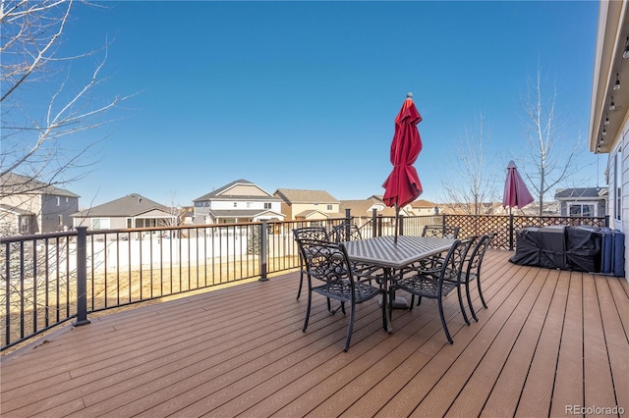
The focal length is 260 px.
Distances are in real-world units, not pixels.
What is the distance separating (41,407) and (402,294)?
3338mm

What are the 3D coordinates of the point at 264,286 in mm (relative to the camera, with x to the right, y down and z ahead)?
(-741, 1152, 3936)

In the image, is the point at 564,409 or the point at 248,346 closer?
the point at 564,409

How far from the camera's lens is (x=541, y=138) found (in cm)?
946

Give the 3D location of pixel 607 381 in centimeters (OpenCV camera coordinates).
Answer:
(189, 111, 169)

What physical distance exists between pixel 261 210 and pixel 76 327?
2748cm

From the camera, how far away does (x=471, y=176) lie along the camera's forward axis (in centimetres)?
1148

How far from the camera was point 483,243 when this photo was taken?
265 cm

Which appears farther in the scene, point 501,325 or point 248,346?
point 501,325

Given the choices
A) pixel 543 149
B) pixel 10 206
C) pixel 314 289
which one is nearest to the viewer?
pixel 314 289

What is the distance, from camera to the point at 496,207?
12.0m

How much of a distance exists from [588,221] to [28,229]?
11.1m

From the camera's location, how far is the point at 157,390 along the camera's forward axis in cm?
163

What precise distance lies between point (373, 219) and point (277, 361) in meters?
4.20

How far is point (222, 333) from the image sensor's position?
2.42m

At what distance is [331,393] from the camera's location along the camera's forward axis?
158cm

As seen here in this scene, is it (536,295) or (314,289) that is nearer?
(314,289)

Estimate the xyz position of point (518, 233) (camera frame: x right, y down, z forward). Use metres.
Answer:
(4.20, 0.50, 5.43)

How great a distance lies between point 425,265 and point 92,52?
4.62 meters

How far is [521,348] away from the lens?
82.6 inches

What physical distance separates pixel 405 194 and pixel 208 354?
8.12 feet

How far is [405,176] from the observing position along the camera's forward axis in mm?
3055

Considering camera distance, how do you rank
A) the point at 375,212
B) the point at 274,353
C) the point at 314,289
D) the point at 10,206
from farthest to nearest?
the point at 375,212, the point at 10,206, the point at 314,289, the point at 274,353
